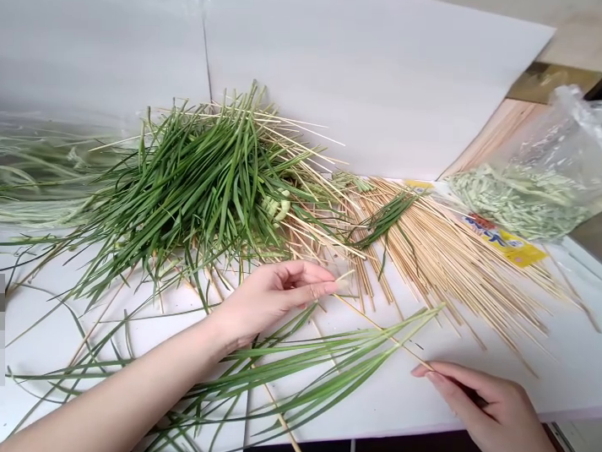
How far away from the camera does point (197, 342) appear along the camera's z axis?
201 mm

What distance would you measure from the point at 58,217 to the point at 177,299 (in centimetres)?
23.2

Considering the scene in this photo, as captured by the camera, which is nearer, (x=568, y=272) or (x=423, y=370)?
(x=423, y=370)

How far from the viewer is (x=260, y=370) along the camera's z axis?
0.818 feet

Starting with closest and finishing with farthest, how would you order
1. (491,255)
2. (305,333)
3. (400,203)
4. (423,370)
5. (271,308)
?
(271,308) → (423,370) → (305,333) → (491,255) → (400,203)

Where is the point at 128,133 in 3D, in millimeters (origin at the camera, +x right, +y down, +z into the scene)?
(-285, -202, 460)

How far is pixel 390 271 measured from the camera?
396 millimetres

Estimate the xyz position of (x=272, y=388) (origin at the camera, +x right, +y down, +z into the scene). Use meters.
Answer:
(-0.027, 0.210, 0.256)

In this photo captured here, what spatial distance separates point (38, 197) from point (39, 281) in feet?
0.513

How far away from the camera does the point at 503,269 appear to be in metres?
0.422

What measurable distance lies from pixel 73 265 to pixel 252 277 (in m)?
0.242

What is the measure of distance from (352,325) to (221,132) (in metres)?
0.391

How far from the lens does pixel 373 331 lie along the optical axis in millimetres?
261

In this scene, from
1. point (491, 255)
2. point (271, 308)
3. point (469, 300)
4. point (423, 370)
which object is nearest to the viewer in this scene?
point (271, 308)

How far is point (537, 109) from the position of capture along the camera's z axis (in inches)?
20.03

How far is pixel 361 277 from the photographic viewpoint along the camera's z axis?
0.381 m

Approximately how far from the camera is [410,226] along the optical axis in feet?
1.570

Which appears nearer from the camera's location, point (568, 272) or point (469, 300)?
point (469, 300)

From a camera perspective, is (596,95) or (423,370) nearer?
(423,370)

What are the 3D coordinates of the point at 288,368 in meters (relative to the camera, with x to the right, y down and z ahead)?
(-0.012, 0.182, 0.252)

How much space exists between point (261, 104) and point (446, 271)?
468 mm

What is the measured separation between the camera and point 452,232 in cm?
47.5

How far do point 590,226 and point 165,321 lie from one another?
0.743 meters
